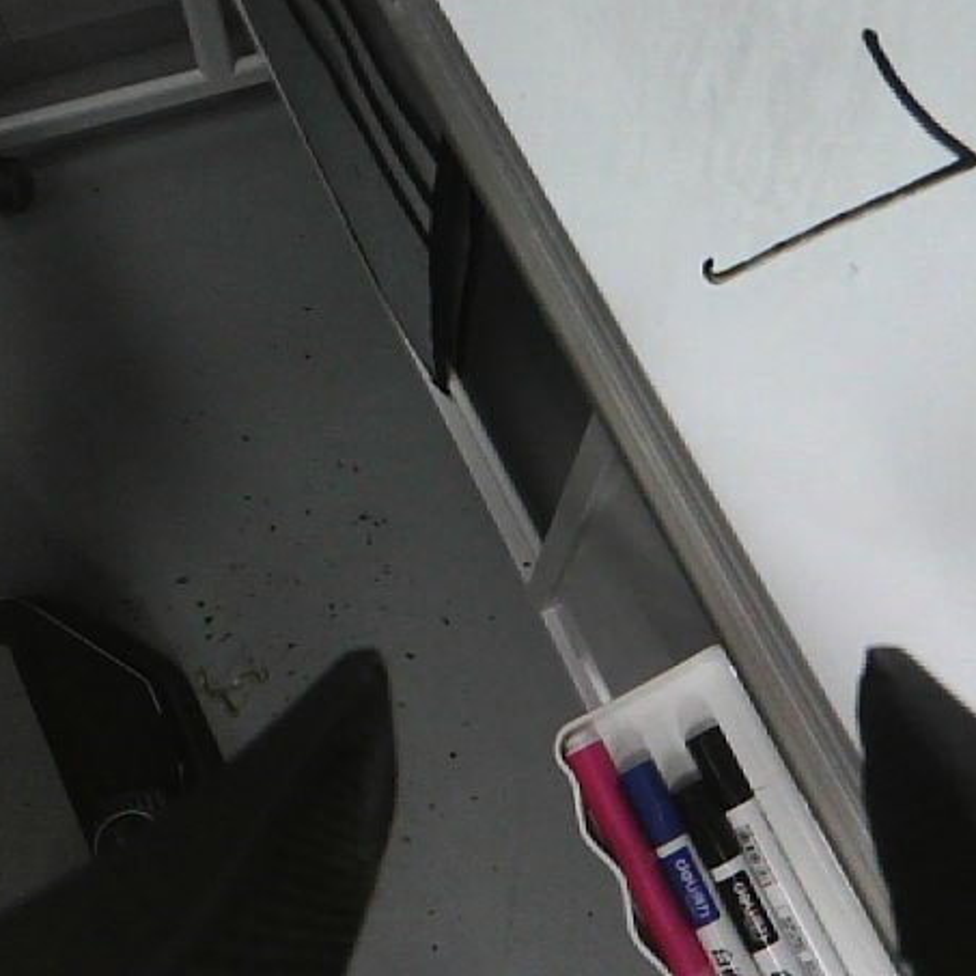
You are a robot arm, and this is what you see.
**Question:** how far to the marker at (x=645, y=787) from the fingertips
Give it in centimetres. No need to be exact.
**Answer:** around 31 centimeters

